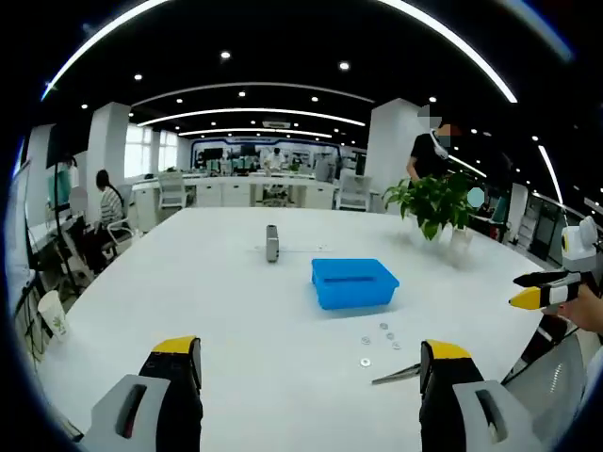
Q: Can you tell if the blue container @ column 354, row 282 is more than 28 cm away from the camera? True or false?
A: true
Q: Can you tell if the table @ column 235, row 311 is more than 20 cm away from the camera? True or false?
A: true
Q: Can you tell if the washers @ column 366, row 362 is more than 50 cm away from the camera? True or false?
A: false
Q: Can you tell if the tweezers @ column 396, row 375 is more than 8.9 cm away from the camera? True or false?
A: true
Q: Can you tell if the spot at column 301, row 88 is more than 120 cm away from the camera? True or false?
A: true
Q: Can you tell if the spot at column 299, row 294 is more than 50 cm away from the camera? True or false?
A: false
